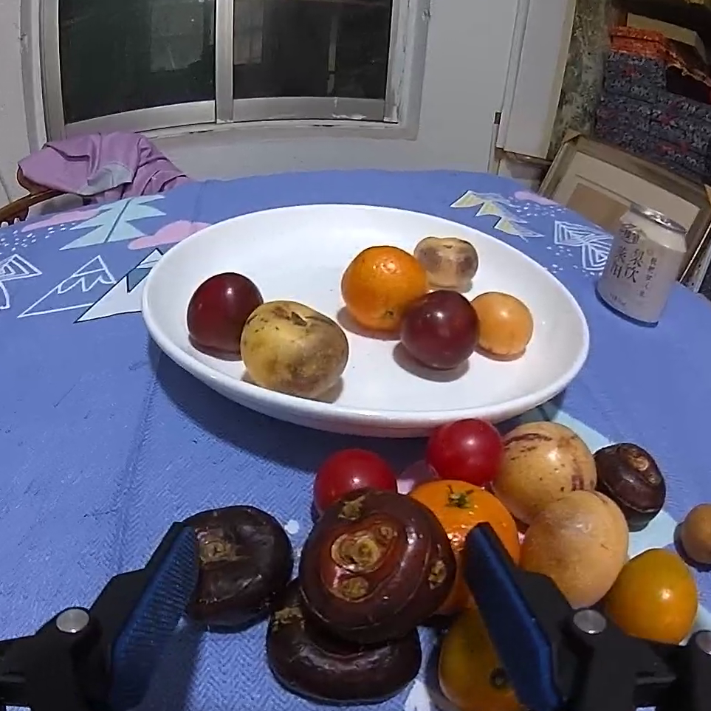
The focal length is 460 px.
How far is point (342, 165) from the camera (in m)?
1.233
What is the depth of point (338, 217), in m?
0.339
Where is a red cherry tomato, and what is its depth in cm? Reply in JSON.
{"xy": [466, 450], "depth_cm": 14.7}
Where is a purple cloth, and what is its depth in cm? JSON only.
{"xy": [105, 167], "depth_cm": 81.6}
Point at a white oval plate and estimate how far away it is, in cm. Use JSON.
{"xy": [297, 250], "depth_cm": 32.3}
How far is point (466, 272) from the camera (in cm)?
28.3
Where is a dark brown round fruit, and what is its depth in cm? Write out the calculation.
Position in the image: (379, 560)
Edge pixels: (309, 611), (436, 520)
Size in the image = sqrt((436 - 309)^2 + (611 - 520)^2) = 156 px
Physical size: about 4.0 cm
Distance = focal length * physical size / size in the image = 460 * 4.0 / 156 = 11.8 cm
